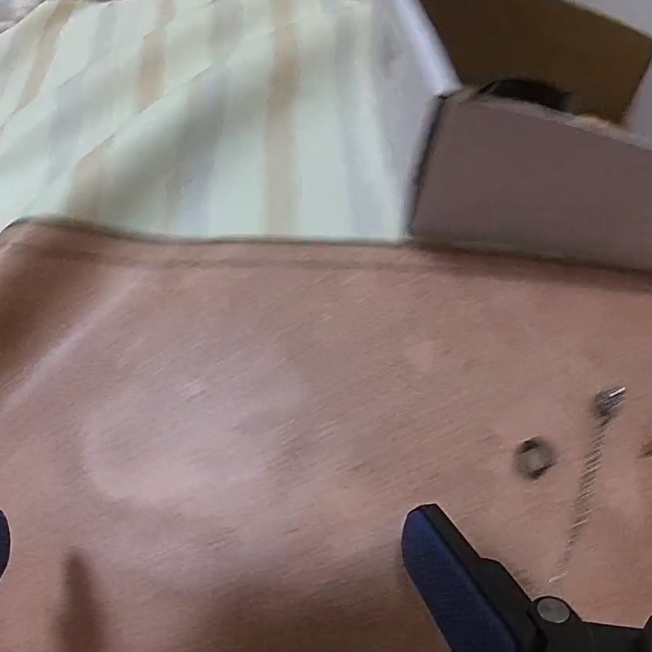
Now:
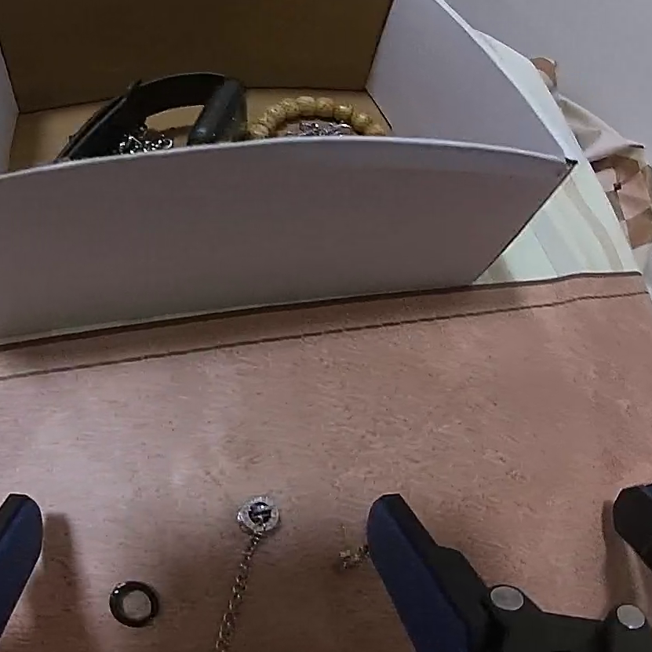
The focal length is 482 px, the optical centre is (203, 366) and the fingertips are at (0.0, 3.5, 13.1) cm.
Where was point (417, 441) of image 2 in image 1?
out of view
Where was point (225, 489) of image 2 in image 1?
[585, 380]
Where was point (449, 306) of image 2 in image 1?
out of view
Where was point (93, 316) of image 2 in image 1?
[499, 237]
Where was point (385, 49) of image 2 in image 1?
[641, 95]
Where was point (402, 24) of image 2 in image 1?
out of view
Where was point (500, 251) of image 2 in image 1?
out of view
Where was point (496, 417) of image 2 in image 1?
out of view
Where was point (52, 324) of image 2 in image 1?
[471, 236]
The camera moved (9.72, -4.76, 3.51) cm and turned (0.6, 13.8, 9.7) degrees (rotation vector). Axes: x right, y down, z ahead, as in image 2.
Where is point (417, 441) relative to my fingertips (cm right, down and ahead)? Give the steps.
Same point in image 1: out of view, so can't triangulate
Estimated depth: about 13.7 cm
Right of the camera: about 6.6 cm
Down from the camera: about 2.3 cm
From the fingertips = (right, down, depth) - fingertips = (6.6, 2.3, 13.7) - (0.0, 3.5, 13.1) = (6.6, -1.2, 0.6) cm
Between the fingers? no
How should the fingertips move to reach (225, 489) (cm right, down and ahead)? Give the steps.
Same point in image 1: (585, 380)
Lens distortion: too large to triangulate
Estimated depth: about 13.1 cm
Right of the camera = (x - centre x) * depth / focal length = (225 - 203) * 13.1 / 482 = 0.6 cm
Down from the camera = (y - centre y) * depth / focal length = (489 - 366) * 13.1 / 482 = 3.3 cm
From the fingertips = (right, down, depth) - fingertips = (0.6, 3.3, 13.1) - (0.0, 3.5, 13.1) = (0.6, -0.2, 0.0) cm
Between the fingers? yes
